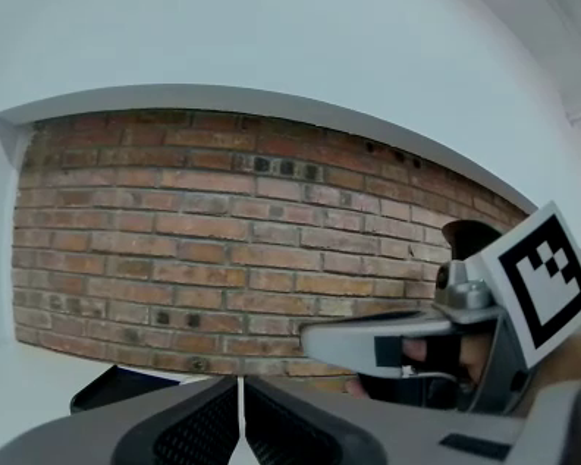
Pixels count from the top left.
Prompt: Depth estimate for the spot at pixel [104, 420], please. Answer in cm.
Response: Roughly 3.7 centimeters from the viewpoint.

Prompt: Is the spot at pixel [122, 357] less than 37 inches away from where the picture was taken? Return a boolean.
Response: true

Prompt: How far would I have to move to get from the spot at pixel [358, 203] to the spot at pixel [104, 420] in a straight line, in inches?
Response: ~26.3 inches

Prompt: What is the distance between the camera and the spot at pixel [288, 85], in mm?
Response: Depth: 450 millimeters.

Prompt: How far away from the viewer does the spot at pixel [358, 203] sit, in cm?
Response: The spot at pixel [358, 203] sits about 64.2 centimeters away.

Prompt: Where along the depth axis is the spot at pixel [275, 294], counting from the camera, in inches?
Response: 21.4 inches.

